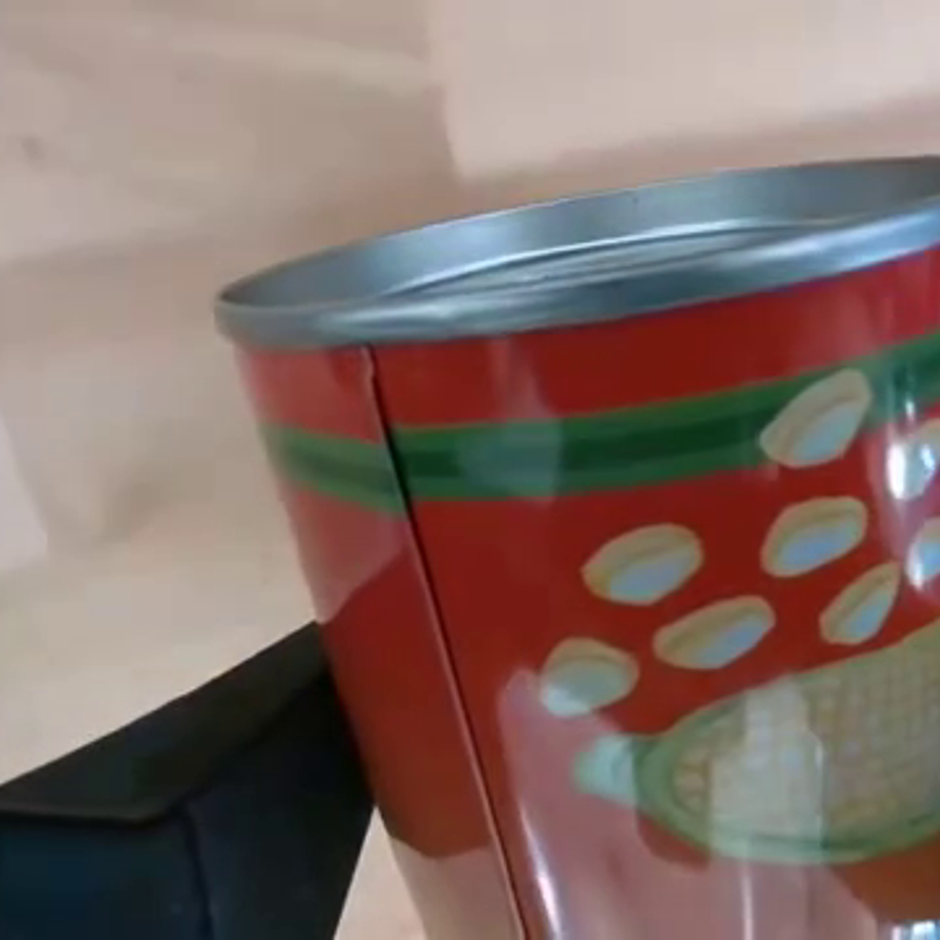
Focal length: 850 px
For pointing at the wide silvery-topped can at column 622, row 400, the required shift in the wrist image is up.
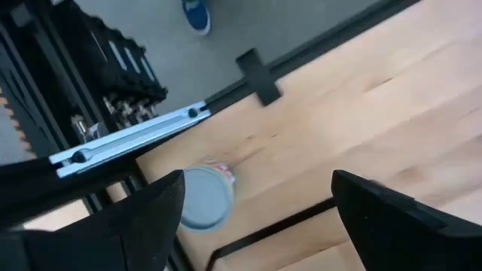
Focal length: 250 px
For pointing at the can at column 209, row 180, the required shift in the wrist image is down.
